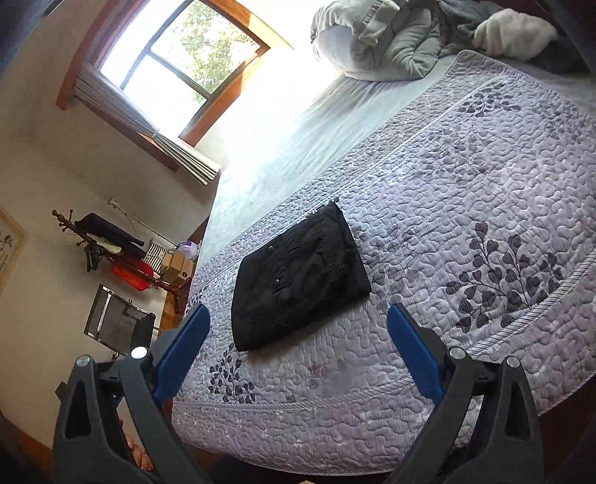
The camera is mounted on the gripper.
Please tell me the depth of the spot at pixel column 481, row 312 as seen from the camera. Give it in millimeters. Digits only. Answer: 229
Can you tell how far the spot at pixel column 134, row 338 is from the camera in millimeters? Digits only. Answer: 1424
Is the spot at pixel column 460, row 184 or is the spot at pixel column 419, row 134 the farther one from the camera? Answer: spot at pixel column 419, row 134
